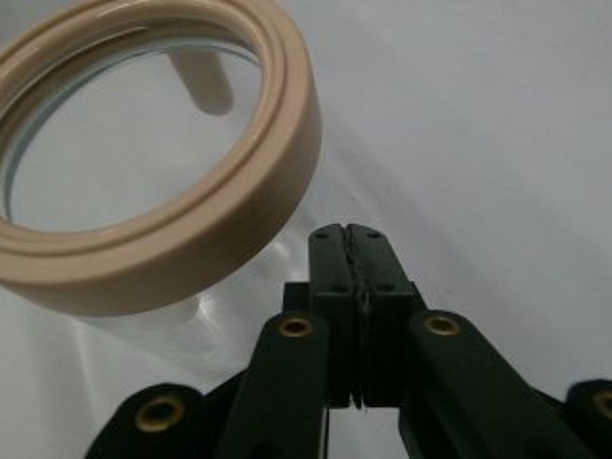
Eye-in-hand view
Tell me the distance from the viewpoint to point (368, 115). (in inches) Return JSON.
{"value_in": 7.6}

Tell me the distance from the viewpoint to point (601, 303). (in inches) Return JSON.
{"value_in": 5.5}

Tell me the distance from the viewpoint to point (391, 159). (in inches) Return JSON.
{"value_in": 7.1}

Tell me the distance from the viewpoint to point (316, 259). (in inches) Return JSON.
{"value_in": 3.5}

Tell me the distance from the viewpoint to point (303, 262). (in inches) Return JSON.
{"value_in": 6.5}

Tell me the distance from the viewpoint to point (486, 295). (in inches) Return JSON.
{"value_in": 5.8}

